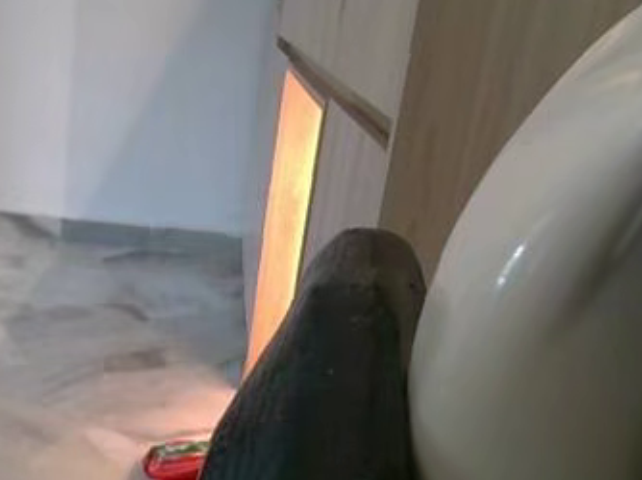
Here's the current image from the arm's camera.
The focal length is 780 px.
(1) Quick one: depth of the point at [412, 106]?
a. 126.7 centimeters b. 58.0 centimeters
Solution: b.
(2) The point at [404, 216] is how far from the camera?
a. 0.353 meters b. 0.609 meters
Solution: b.
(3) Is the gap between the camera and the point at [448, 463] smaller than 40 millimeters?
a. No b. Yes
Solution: a.
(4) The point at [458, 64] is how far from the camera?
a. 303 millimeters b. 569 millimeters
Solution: b.
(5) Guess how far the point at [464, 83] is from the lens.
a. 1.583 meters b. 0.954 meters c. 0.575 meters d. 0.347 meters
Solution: c.
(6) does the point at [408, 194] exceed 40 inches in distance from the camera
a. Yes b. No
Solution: b.
